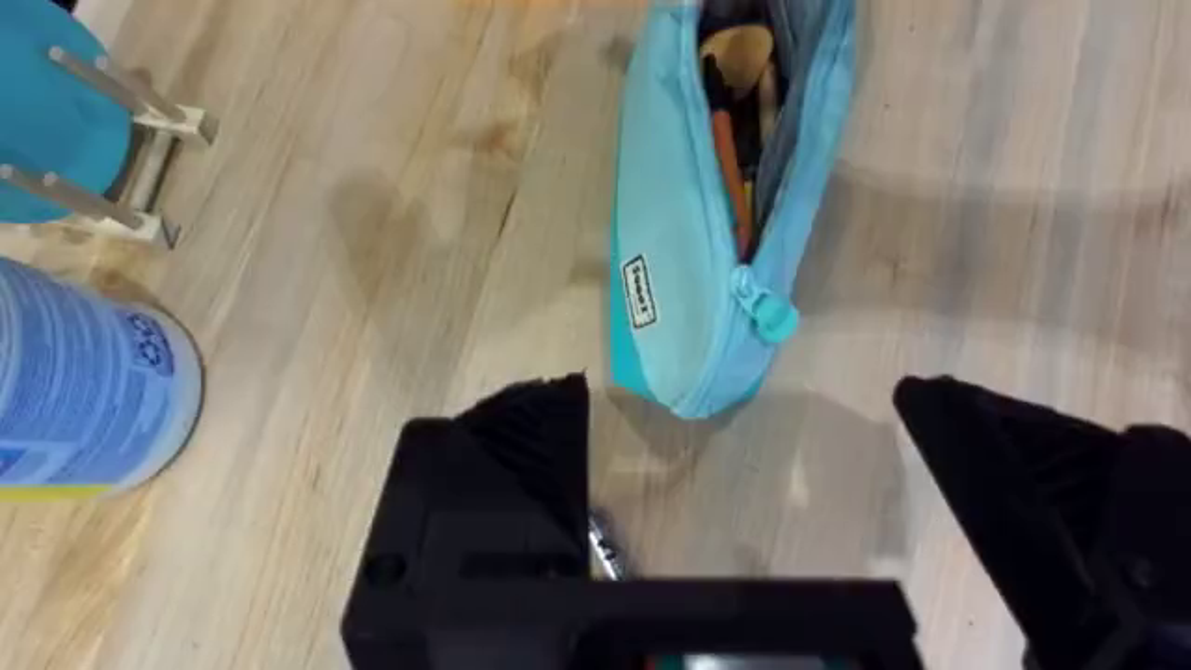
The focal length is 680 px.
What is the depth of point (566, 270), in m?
0.371
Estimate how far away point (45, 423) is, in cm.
28.1
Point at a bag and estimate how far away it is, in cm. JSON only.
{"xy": [704, 315], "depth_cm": 27.9}
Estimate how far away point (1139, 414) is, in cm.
33.4
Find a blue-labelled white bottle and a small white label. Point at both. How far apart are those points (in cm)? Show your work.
Blue-labelled white bottle: at (101, 373), depth: about 30.3 cm
Small white label: at (639, 291), depth: about 31.7 cm
Difference across the image: about 24.5 cm
Depth difference = 31.7 - 30.3 = 1.4 cm
Straight-line distance = sqrt(difference across the image^2 + depth difference^2) = sqrt(24.5^2 + 1.4^2) = 24.5 cm
